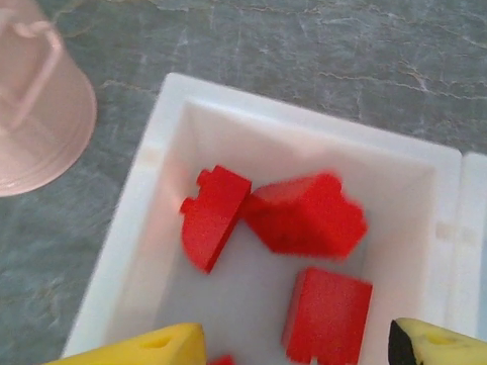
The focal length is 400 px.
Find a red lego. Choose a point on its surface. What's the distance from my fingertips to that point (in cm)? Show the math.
Where the fingertips would meet: at (293, 341), depth ≈ 9.4 cm
Red lego: at (329, 301), depth ≈ 17.9 cm
Forward = object depth − fingertip depth = 17.9 − 9.4 = 8.5 cm
Right of the fingertips ≈ 1.8 cm
Down from the fingertips ≈ 1.4 cm
Distance = √(forward² + right² + down²) = √(8.5² + 1.8² + 1.4²) = 8.8 cm
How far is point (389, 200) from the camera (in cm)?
19.1
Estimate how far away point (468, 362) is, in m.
0.07
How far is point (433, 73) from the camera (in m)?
0.26
